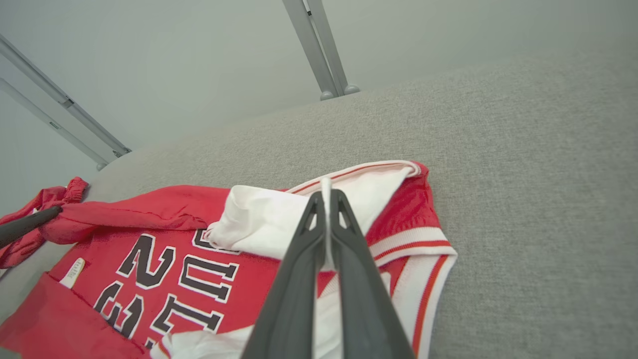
larger camera distance the spot at (x=81, y=82) or the spot at (x=342, y=164):
the spot at (x=81, y=82)
farther-by the spot at (x=104, y=70) vs the spot at (x=267, y=210):
604 mm
estimated depth of the spot at (x=302, y=173):
237 mm
distance from the spot at (x=94, y=313) to the spot at (x=342, y=164):
259 mm
sensor-to-spot at (x=94, y=313) distance:
210 mm
estimated depth of the spot at (x=241, y=175):
275 mm
spatial distance the spot at (x=267, y=210) to the spot at (x=81, y=82):
1109 mm
